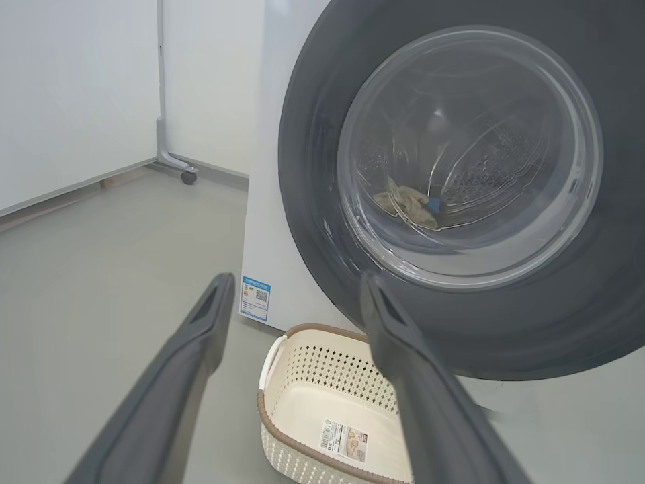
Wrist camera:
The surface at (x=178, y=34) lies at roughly 1.11 meters from the camera.
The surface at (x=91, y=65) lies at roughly 0.92 meters from the camera.
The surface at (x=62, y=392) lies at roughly 0.54 meters from the camera.
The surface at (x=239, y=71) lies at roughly 1.12 meters from the camera.
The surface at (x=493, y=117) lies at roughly 0.47 meters from the camera.
